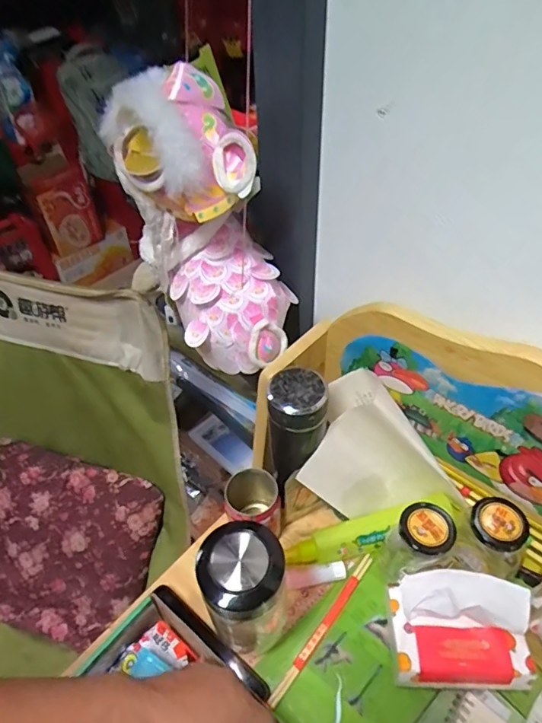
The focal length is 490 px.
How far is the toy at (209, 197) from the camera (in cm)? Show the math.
Edges: (147, 68), (252, 375)
True size ≈ 34.3 cm
Size in the image = √((252 - 147)² + (375 - 68)²) = 324 px
Depth = focal length × true size / size in the image = 490 × 34.3 / 324 = 51.9 cm
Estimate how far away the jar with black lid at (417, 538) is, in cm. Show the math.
Edges: (378, 557), (456, 526)
True size ≈ 9.1 cm
Size in the image = √((456 - 378)² + (557 - 526)²) = 84 px
Depth = focal length × true size / size in the image = 490 × 9.1 / 84 = 53.1 cm
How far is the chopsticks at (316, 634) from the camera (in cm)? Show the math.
Edges: (370, 557), (271, 706)
True size ≈ 19.5 cm
Size in the image = √((370 - 271)² + (706 - 557)²) = 179 px
Depth = focal length × true size / size in the image = 490 × 19.5 / 179 = 53.4 cm
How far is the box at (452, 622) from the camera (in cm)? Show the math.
Edges: (391, 627), (528, 627)
True size ≈ 13.6 cm
Size in the image = 528 - 391 = 137 px
Depth = focal length × true size / size in the image = 490 × 13.6 / 137 = 48.6 cm
